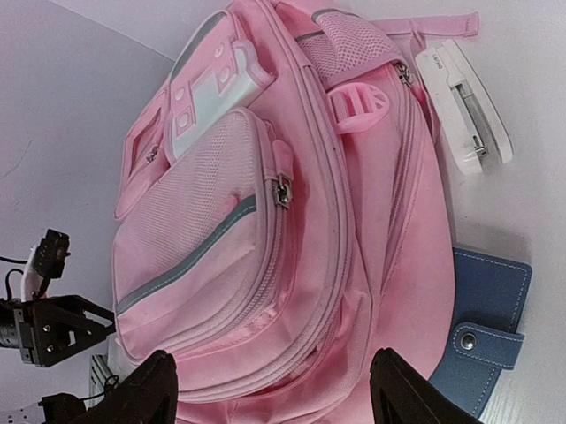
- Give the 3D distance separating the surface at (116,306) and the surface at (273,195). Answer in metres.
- That's roughly 0.197 m.
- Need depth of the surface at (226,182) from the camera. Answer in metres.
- Looks like 0.183 m.
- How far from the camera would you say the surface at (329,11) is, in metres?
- Maybe 0.220 m.
